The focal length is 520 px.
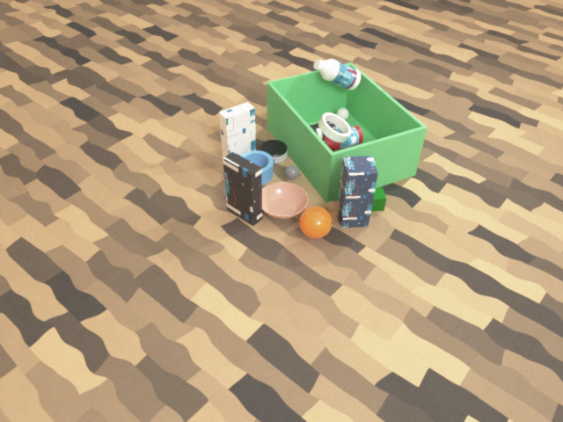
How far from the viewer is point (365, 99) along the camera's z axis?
1.641m

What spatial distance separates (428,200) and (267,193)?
0.453 m

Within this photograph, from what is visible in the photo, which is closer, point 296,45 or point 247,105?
point 247,105

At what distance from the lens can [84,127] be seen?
167.8 cm

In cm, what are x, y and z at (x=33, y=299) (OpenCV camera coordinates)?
(-56.6, 20.2, 118.8)

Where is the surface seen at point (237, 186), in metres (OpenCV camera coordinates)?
(-0.110, -0.061, 1.312)

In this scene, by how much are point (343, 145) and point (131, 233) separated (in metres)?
0.632

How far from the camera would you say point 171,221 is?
1.374 m

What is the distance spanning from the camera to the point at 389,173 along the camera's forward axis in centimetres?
146.8

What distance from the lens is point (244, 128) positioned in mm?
1496

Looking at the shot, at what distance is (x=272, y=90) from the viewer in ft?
5.095

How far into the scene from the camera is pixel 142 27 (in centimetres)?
221.7

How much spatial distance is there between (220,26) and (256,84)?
51.1 centimetres

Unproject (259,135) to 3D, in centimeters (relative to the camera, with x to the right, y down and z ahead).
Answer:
(-6.9, -24.2, 166.1)

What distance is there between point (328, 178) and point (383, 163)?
6.82 inches

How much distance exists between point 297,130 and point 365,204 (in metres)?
0.311

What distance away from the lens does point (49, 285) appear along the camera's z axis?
1.218 meters

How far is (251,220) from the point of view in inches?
53.38

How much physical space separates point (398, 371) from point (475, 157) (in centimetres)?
80.7
